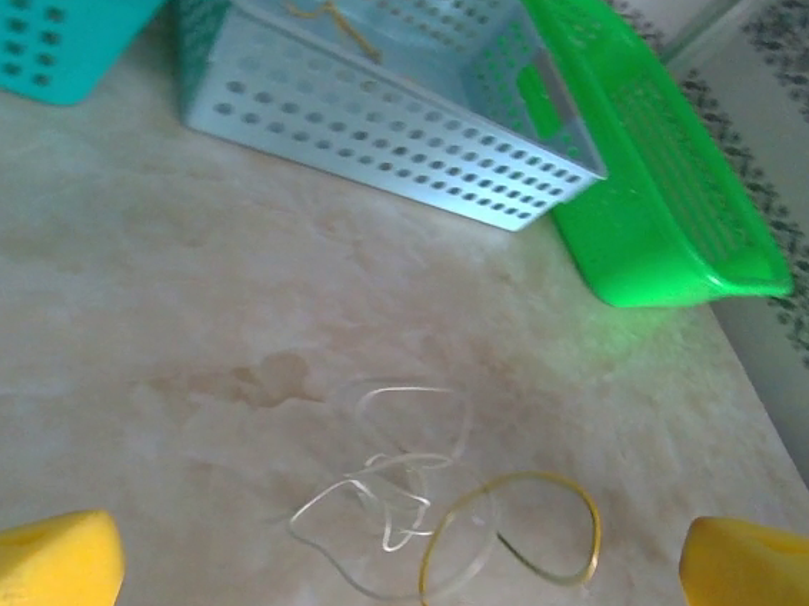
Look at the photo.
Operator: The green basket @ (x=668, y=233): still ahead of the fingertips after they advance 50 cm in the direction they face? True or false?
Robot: False.
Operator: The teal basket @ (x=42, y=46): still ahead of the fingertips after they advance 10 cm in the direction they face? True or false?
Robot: True.
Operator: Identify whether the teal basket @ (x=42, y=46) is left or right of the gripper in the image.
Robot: Left.
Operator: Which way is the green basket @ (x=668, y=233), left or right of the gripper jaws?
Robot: Right.
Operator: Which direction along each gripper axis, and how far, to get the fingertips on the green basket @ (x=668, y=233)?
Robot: 19.3 cm to the right, 3.8 cm down and 32.9 cm forward.
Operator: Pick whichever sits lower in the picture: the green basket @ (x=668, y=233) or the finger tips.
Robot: The finger tips.
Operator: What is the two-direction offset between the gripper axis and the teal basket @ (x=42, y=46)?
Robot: 14.1 cm to the left and 7.9 cm up.
